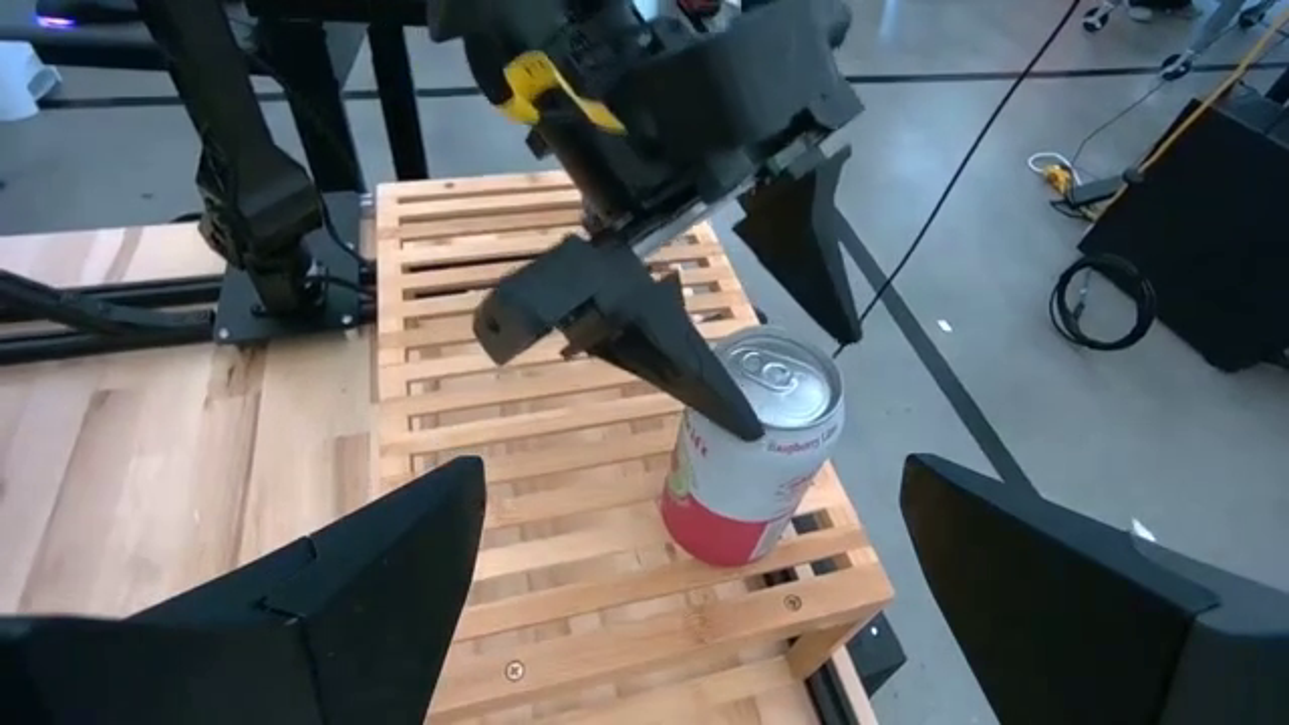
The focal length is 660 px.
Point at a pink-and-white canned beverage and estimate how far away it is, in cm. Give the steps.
Pixel: (736, 494)
Opposite edges: (682, 416), (812, 480)
Apparent span = sqrt((812 - 682)**2 + (480 - 416)**2) = 145 px
Physical span ~ 6.3 cm
Depth = focal length * physical span / apparent span = 660 * 6.3 / 145 = 28.7 cm
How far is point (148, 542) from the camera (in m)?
0.48
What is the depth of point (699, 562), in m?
0.34
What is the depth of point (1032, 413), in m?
1.77
